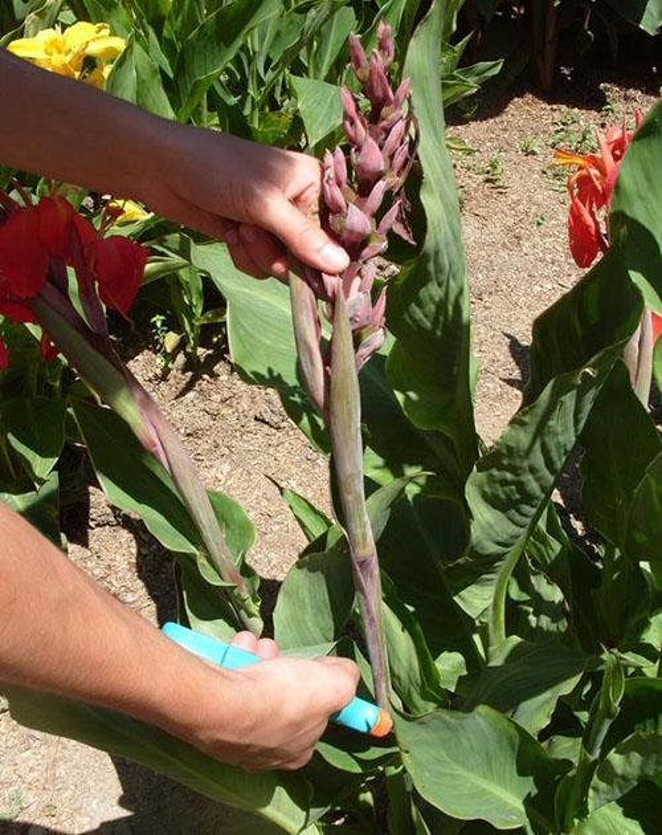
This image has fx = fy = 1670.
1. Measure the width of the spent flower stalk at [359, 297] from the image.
approx. 5.9 cm
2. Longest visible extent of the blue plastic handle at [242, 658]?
approx. 16.4 cm
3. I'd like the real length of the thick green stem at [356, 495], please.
approx. 26.6 cm
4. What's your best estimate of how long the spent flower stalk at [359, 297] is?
approx. 42.0 cm
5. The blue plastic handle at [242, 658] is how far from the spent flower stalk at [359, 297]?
approx. 26.8 cm
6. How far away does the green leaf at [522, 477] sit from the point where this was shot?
approx. 117.7 cm
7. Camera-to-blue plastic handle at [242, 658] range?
approx. 113.1 cm
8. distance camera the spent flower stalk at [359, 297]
approx. 103.2 cm
